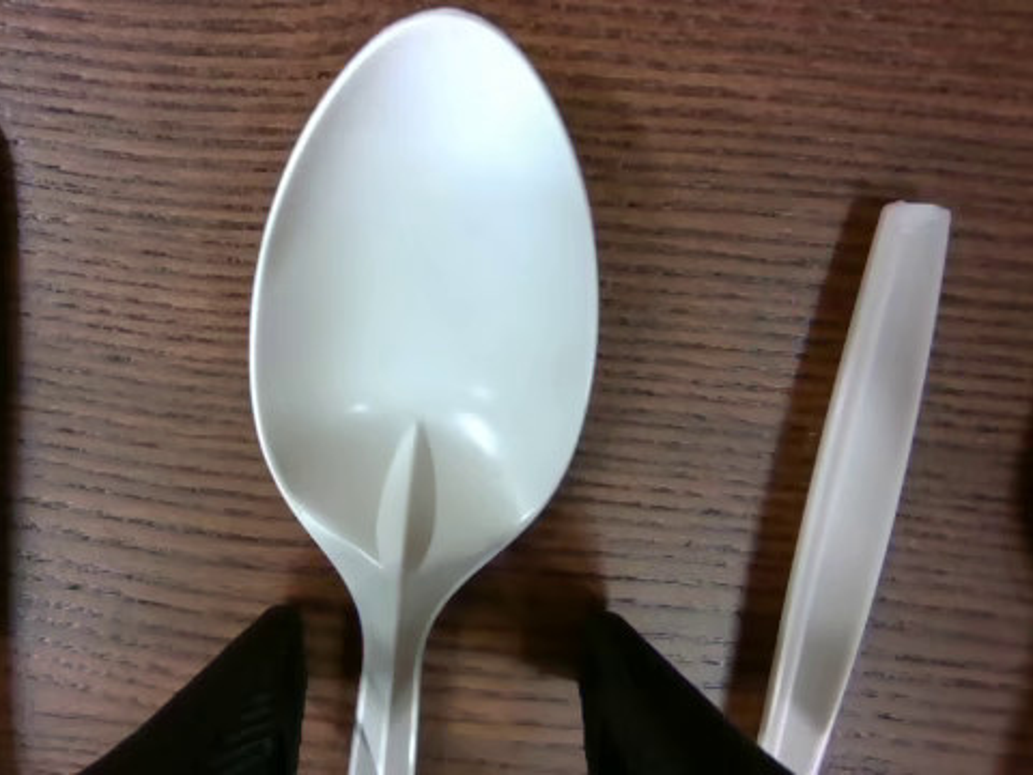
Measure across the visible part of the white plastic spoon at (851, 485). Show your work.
True size ~ 1.0 cm
Edges: (814, 477), (898, 497)
Size in the image = sqrt((898 - 814)**2 + (497 - 477)**2) = 86 px
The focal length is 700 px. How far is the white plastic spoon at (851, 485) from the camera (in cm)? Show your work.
Distance from the camera = focal length * true size / size in the image = 700 * 1.0 / 86 = 8.1 cm
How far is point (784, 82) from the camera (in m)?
0.079
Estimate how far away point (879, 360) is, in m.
0.083
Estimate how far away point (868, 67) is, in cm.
7.8
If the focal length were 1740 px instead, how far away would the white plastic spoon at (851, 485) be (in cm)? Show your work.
Distance from the camera = focal length * true size / size in the image = 1740 * 1.0 / 86 = 20.2 cm
